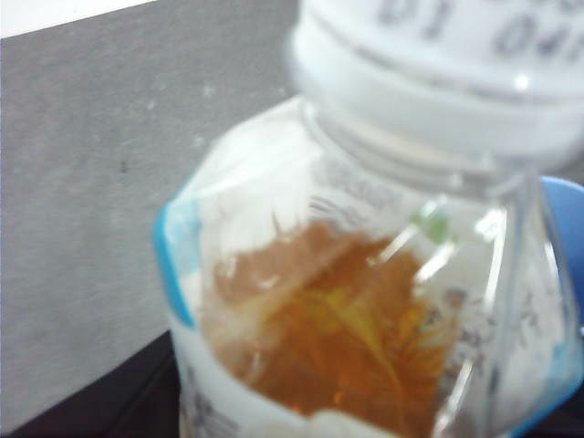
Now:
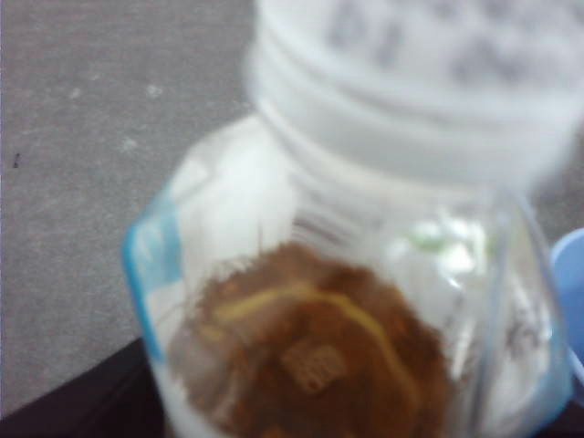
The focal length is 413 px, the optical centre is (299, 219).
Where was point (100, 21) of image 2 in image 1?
[155, 33]
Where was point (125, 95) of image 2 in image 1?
[187, 99]
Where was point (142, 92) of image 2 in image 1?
[200, 94]
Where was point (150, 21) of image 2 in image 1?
[193, 24]
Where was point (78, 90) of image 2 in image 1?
[152, 101]
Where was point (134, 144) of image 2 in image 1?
[202, 141]
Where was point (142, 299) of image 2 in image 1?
moved
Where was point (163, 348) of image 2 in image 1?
on the gripper
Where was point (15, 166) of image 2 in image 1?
[123, 171]
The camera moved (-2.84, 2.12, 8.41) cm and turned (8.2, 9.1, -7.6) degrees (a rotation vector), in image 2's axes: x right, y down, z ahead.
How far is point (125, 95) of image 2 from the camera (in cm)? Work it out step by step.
Same point in image 1: (187, 99)
Lens distortion: small
With the camera's turn undone = (187, 99) rotated by (-8.2, -9.1, 7.6) degrees = (132, 138)
Shift in y = 138 - 95 = 43 px
Pixels from centre = 138 - 219 = -81 px
Depth = (focal length · move down - pixels from centre · move ahead) / shift = (413 · 2.12 - (-81) · 8.41) / 43 = (875.56 - (-681.21)) / 43 = 1556.77 / 43 = 36.2 cm
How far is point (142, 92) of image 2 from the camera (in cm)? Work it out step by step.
Same point in image 1: (200, 94)
Lens distortion: small
With the camera's turn undone = (200, 94) rotated by (-8.2, -9.1, 7.6) degrees = (146, 135)
Shift in y = 135 - 92 = 43 px
Pixels from centre = 135 - 219 = -84 px
Depth = (focal length · move down - pixels from centre · move ahead) / shift = (413 · 2.12 - (-84) · 8.41) / 43 = (875.56 - (-706.44)) / 43 = 1582 / 43 = 36.8 cm
